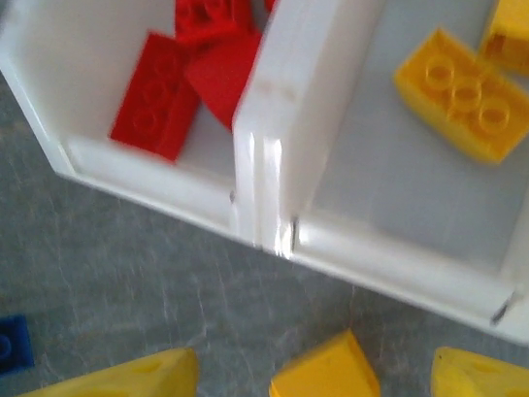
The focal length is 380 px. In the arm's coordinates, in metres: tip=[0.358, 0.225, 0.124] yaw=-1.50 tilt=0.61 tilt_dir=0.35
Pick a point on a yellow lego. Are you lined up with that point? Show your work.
Yellow lego: at (325, 387)
Spot straight below the gripper: (354, 318)
Gap right in the image ≈ -0.010 m
Gap up in the image ≈ -0.025 m
Image right, in the arm's axes = (cos(yaw), sin(yaw)) = (cos(-1.50), sin(-1.50)) = (0.071, -0.997)
Image up, in the arm's axes = (-sin(yaw), cos(yaw)) = (0.997, 0.071)
Move = gap right * image right + gap up * image up = -0.010 * (0.071, -0.997) + (-0.025) * (0.997, 0.071) = (-0.026, 0.008) m
Target = tip + move = (0.358, 0.225) + (-0.026, 0.008) = (0.332, 0.233) m
Length of the move = sqrt((-0.026)^2 + 0.008^2) = 0.027 m
Lined up (within 0.02 m)? 0.027 >= 0.02, so no
